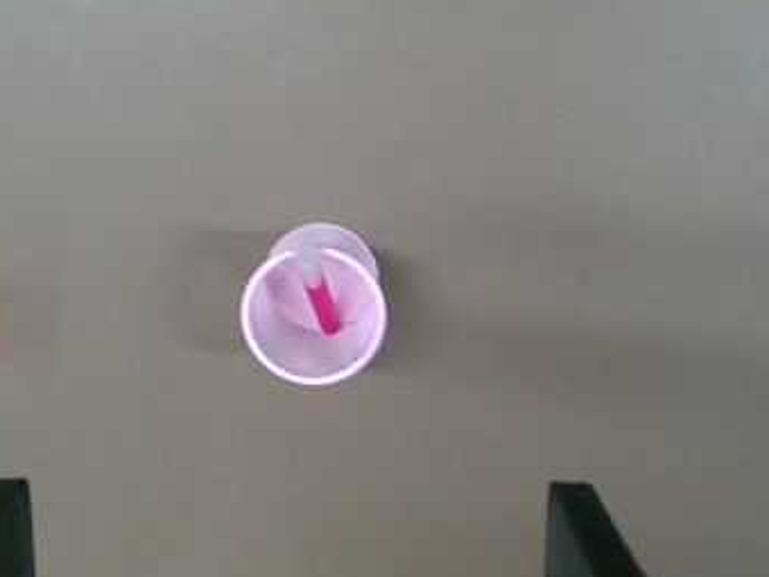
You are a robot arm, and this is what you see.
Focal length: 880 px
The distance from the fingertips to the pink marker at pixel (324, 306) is 426 millimetres.
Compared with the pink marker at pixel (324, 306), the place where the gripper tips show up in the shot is lower.
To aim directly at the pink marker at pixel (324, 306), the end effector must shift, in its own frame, down.
